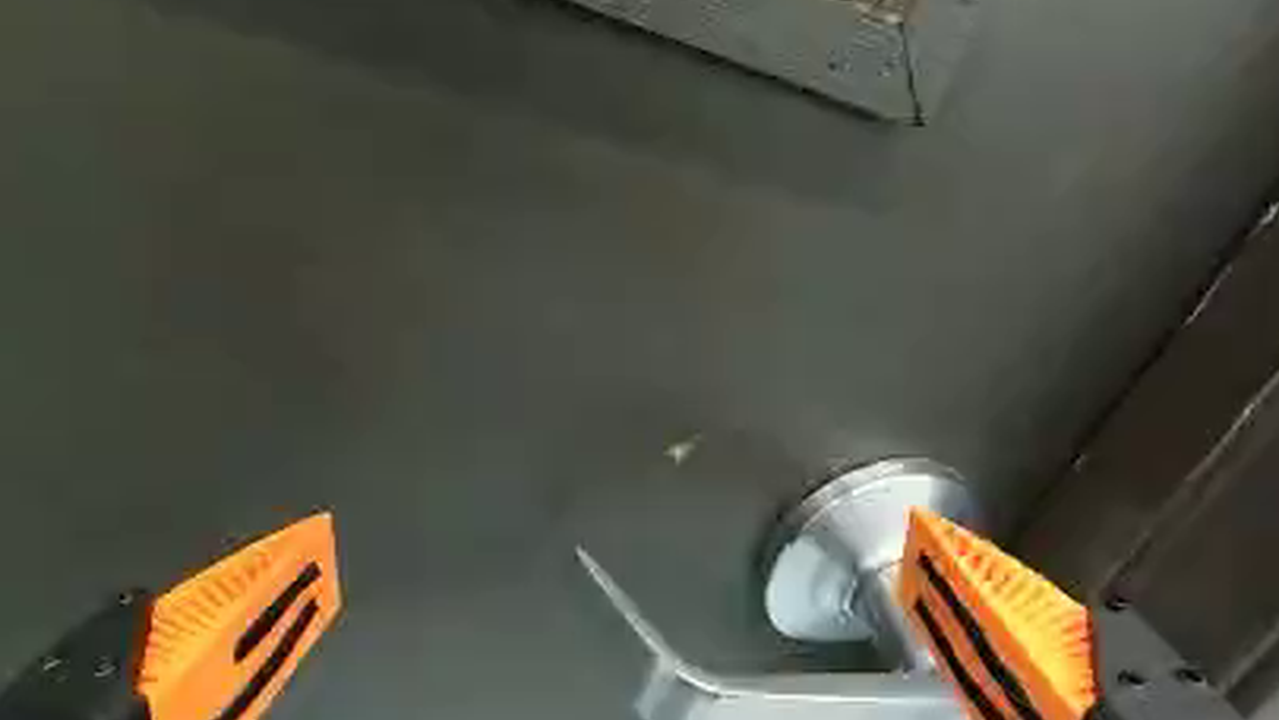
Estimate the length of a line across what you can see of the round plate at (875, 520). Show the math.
True span ~ 8.3 cm
Edges: (777, 629), (930, 461)
Span in pixels = sqrt((930 - 777)**2 + (629 - 461)**2) = 227 px
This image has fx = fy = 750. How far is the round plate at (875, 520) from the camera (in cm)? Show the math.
Distance from the camera = focal length * true span / span in pixels = 750 * 8.3 / 227 = 27.4 cm
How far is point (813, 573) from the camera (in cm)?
26.5
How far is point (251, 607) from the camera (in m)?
0.15
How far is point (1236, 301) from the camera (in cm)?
23.7
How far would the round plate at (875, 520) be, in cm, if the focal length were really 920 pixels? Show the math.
Distance from the camera = focal length * true span / span in pixels = 920 * 8.3 / 227 = 33.6 cm
